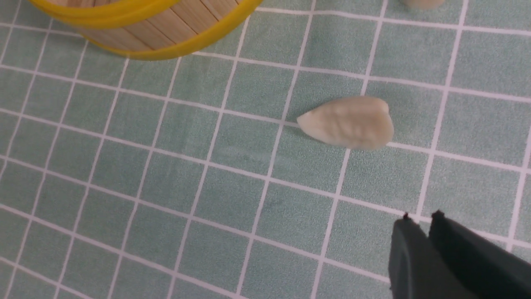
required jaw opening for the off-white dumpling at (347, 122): 3.2 centimetres
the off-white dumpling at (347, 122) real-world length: 5.9 centimetres
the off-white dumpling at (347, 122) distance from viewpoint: 22.8 centimetres
